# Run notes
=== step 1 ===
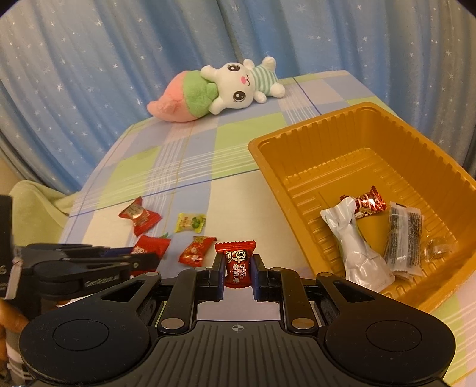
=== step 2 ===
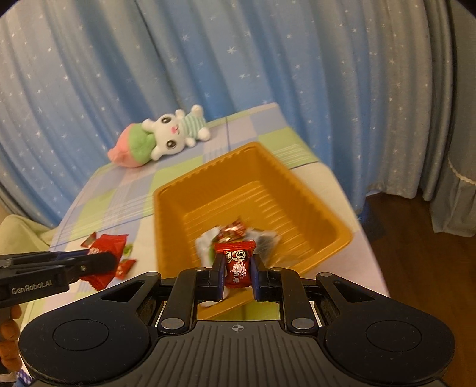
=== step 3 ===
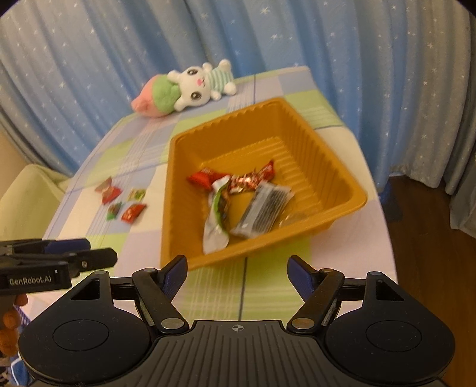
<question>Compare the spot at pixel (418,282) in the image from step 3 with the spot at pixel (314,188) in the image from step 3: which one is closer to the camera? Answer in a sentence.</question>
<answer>Of the spot at pixel (418,282) in the image from step 3 and the spot at pixel (314,188) in the image from step 3, the camera is closer to the spot at pixel (314,188) in the image from step 3.</answer>
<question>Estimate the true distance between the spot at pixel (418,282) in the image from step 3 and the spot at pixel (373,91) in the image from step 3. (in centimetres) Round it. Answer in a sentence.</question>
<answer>A string stretched from the spot at pixel (418,282) in the image from step 3 to the spot at pixel (373,91) in the image from step 3 would measure 83 cm.</answer>
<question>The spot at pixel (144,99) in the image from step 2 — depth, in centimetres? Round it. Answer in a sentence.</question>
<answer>Relative to the camera, the spot at pixel (144,99) in the image from step 2 sits at a depth of 68 cm.</answer>
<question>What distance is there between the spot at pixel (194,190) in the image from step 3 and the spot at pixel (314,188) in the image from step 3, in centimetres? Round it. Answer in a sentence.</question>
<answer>The distance separating the spot at pixel (194,190) in the image from step 3 and the spot at pixel (314,188) in the image from step 3 is roughly 18 cm.</answer>
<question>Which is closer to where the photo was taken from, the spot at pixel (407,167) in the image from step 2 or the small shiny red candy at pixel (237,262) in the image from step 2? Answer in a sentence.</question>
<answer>Between the spot at pixel (407,167) in the image from step 2 and the small shiny red candy at pixel (237,262) in the image from step 2, the lens is nearest to the small shiny red candy at pixel (237,262) in the image from step 2.</answer>
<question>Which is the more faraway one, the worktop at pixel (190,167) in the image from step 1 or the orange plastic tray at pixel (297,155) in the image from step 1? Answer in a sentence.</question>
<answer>Of the worktop at pixel (190,167) in the image from step 1 and the orange plastic tray at pixel (297,155) in the image from step 1, the one with the larger depth is the worktop.</answer>
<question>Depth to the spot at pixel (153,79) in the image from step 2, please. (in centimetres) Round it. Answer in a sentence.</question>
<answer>Judging by eye, the spot at pixel (153,79) in the image from step 2 is 64 cm from the camera.</answer>
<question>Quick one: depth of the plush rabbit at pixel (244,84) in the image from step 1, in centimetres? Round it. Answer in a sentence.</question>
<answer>The estimated depth of the plush rabbit at pixel (244,84) in the image from step 1 from the camera is 46 cm.</answer>
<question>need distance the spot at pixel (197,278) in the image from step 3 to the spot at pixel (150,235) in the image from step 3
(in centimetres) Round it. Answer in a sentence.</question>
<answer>The distance of the spot at pixel (197,278) in the image from step 3 from the spot at pixel (150,235) in the image from step 3 is about 12 cm.</answer>
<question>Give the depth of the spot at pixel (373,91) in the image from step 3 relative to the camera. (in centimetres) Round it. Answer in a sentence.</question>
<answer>The picture puts the spot at pixel (373,91) in the image from step 3 at a depth of 66 cm.</answer>
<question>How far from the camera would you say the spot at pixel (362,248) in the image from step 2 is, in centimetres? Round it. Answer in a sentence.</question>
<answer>The spot at pixel (362,248) in the image from step 2 appears at a camera distance of 25 cm.</answer>
